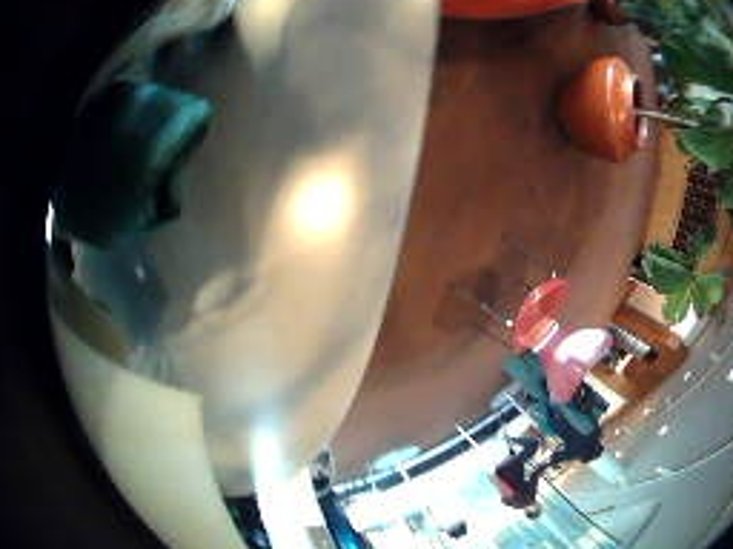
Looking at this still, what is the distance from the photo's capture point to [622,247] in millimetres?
1789

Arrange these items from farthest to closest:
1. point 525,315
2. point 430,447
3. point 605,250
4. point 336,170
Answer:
point 430,447, point 605,250, point 525,315, point 336,170

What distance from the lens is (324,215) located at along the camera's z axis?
0.073m

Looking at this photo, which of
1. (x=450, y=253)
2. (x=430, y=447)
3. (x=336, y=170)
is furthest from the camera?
(x=430, y=447)

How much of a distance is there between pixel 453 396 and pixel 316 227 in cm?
223.9

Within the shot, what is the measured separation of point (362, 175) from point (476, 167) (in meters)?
1.055

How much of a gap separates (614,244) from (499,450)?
132.57 inches

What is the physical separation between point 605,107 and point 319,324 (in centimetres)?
141.5

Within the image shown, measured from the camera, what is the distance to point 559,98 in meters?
0.671

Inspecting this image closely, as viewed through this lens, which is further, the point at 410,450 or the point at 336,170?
the point at 410,450

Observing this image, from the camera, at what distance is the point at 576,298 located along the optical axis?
180.1 cm

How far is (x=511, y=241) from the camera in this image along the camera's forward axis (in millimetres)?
1114

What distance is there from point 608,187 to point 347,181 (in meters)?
2.724

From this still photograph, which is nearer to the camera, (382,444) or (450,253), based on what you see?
(450,253)

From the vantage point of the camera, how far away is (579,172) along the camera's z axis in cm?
98.1

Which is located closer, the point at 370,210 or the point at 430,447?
the point at 370,210

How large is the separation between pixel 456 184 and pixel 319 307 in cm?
99.7

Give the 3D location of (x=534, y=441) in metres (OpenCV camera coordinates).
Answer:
(1.889, 2.227, 1.729)

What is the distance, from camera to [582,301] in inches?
74.84

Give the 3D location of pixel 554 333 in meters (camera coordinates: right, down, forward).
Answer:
(1.029, 0.367, 0.890)

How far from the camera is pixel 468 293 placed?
3.963ft

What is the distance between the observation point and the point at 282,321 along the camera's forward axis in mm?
88

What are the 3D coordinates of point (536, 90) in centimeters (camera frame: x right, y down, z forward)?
(86.7, -105.7, 67.4)
